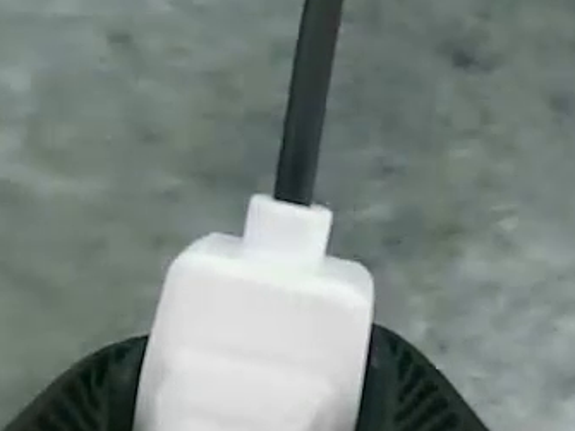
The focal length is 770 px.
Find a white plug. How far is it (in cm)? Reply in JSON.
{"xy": [254, 364], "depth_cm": 11.3}
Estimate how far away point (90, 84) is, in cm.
15.0
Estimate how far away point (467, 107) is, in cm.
16.2
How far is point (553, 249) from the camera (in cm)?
17.3
